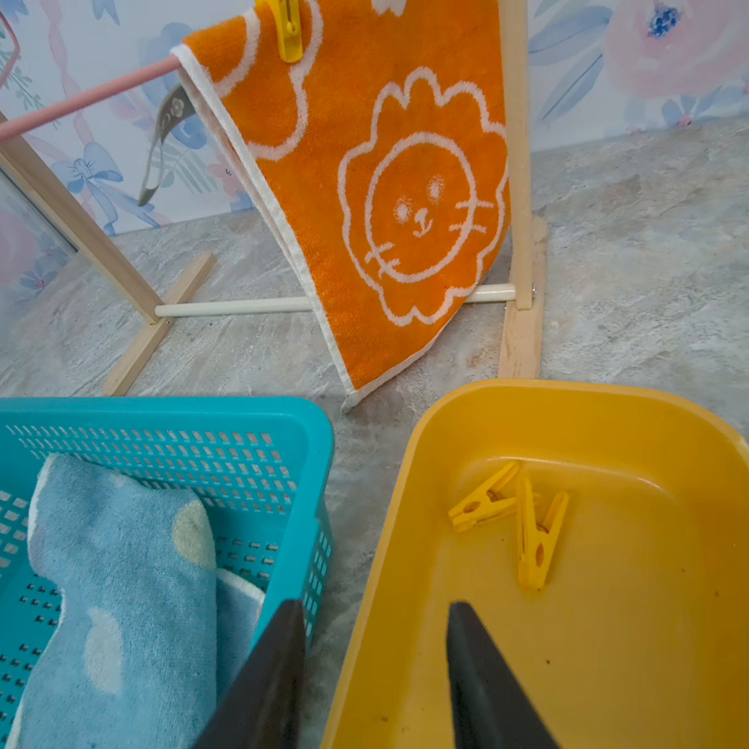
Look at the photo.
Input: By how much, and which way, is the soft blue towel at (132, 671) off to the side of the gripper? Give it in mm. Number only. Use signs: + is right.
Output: -138
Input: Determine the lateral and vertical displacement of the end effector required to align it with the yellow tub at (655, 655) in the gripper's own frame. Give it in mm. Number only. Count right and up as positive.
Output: 132, -119
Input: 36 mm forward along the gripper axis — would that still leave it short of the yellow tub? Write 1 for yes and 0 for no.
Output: 1
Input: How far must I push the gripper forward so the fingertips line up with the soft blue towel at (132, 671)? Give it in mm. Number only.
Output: 76
